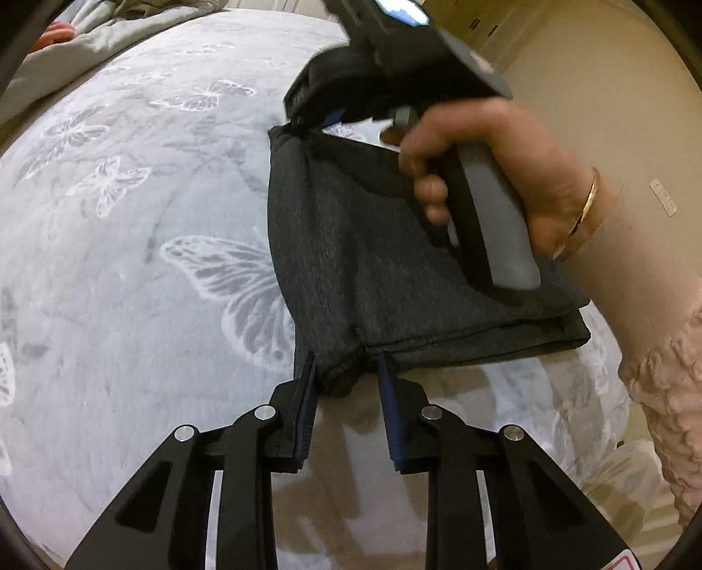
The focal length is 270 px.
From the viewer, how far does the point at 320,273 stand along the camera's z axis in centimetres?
15.5

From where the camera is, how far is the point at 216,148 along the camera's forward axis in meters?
0.187

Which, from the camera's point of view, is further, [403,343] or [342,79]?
[403,343]

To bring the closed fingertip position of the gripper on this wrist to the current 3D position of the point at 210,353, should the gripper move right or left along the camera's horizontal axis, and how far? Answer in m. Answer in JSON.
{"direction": "left", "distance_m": 0.073}

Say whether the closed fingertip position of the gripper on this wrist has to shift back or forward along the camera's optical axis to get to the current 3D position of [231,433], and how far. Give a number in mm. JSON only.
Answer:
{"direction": "back", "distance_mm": 64}

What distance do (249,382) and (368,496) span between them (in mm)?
92

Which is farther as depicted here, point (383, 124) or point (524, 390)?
point (383, 124)

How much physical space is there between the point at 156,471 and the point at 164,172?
0.202 m

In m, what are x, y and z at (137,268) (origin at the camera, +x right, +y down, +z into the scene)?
(-0.128, -0.016, 0.123)

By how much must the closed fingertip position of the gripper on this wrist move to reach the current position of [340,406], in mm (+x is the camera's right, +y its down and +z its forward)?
(-6, 26, 10)

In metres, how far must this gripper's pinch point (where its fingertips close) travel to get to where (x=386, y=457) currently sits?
0.063

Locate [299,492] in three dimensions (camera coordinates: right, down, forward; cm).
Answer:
(-2.7, 10.1, 11.0)

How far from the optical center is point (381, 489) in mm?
125

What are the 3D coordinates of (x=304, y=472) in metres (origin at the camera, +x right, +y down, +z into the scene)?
(-0.024, 0.091, 0.116)

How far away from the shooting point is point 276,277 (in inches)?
6.25

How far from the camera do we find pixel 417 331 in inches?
6.30

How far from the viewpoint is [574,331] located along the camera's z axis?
0.233 meters

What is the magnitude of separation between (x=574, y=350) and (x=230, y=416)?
395 millimetres

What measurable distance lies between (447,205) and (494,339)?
11.1 centimetres

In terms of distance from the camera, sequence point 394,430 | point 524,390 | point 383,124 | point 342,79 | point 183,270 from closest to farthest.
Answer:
point 394,430 → point 342,79 → point 183,270 → point 524,390 → point 383,124

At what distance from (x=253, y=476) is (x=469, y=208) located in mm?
143

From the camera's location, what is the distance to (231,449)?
2.37 inches

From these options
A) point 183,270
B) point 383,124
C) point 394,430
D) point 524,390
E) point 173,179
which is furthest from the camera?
point 383,124

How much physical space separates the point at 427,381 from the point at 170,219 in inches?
7.89

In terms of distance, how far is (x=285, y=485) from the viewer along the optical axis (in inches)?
4.31

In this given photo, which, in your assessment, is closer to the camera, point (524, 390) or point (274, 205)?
point (274, 205)

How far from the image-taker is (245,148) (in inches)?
7.81
